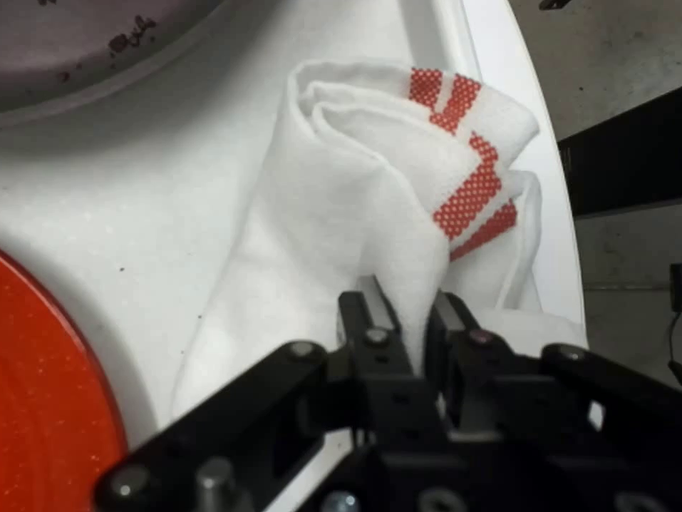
how far away is point x=120, y=232 from the camera in this shot
Use centimetres. Answer in JSON.
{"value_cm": 23.1}
Point x=409, y=478 is less than 20 cm from camera, true? Answer in JSON.
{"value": true}
Can you tell me whether point x=506, y=293 or point x=597, y=65 is closer to the camera? Answer in JSON.
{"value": "point x=506, y=293"}
Check whether the distance from the camera to point x=453, y=135 is below 6.5 cm. Answer in JSON.
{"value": false}
From the camera, how far is point x=504, y=331 (centimetres)? Answer in JSON.
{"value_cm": 16.1}
Is point x=330, y=92 at less than 10 cm from the camera? Answer in JSON.
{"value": false}
